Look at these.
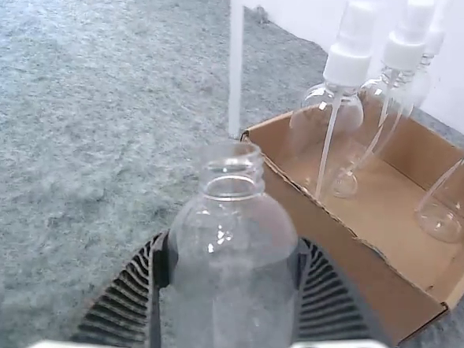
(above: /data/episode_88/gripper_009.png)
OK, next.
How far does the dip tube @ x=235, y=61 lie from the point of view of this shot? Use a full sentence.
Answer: Looking through the camera, the dip tube @ x=235, y=61 is about 0.427 m away.
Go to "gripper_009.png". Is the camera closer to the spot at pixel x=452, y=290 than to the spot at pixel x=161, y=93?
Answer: yes
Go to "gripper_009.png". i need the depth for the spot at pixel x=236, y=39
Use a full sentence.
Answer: The estimated depth of the spot at pixel x=236, y=39 from the camera is 0.469 m.
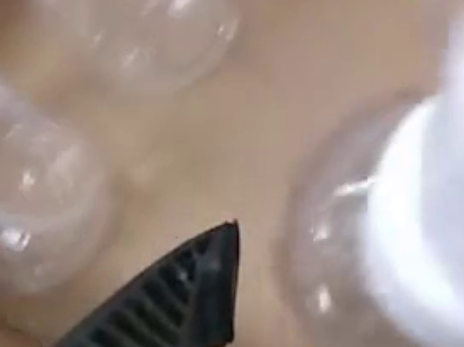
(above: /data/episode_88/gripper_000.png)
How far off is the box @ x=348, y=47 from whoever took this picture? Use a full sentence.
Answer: The distance from the camera to the box @ x=348, y=47 is 0.193 m.
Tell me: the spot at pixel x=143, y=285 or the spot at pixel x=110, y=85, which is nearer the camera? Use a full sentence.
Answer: Of the spot at pixel x=143, y=285 and the spot at pixel x=110, y=85, the camera is closer to the spot at pixel x=143, y=285.
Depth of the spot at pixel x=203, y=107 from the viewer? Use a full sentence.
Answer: From the viewpoint of this photo, the spot at pixel x=203, y=107 is 0.193 m away.
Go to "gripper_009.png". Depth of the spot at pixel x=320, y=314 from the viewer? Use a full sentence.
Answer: Along the camera's viewing axis, the spot at pixel x=320, y=314 is 0.088 m out.
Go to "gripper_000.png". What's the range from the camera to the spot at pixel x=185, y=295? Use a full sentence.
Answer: The distance from the camera to the spot at pixel x=185, y=295 comes out to 0.114 m.
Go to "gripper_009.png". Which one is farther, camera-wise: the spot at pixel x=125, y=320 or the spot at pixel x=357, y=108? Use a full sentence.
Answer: Of the spot at pixel x=125, y=320 and the spot at pixel x=357, y=108, the camera is farther from the spot at pixel x=357, y=108.
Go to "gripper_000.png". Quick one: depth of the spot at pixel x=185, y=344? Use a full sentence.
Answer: The distance from the camera to the spot at pixel x=185, y=344 is 0.105 m.
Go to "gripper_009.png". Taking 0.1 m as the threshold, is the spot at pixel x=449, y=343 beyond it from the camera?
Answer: yes
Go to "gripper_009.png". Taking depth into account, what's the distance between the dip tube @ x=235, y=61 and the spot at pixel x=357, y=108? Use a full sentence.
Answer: The spot at pixel x=357, y=108 lies at a distance from the dip tube @ x=235, y=61 of about 0.252 m.
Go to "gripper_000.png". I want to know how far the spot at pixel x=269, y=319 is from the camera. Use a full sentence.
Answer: From the lens, the spot at pixel x=269, y=319 is about 0.179 m away.
